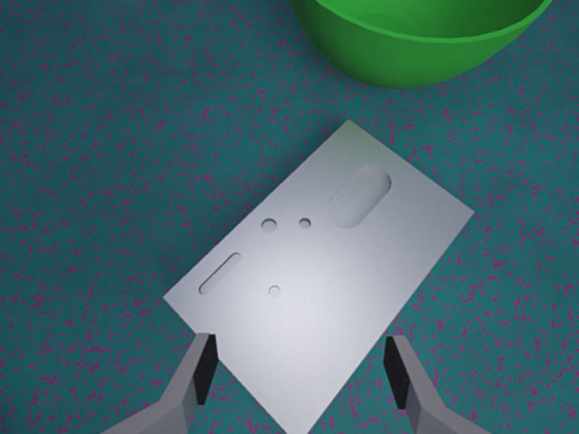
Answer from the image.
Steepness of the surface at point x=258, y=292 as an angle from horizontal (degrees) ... 0
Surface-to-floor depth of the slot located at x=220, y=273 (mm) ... 3
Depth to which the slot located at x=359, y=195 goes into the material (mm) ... 4
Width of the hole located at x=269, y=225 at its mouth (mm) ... 8
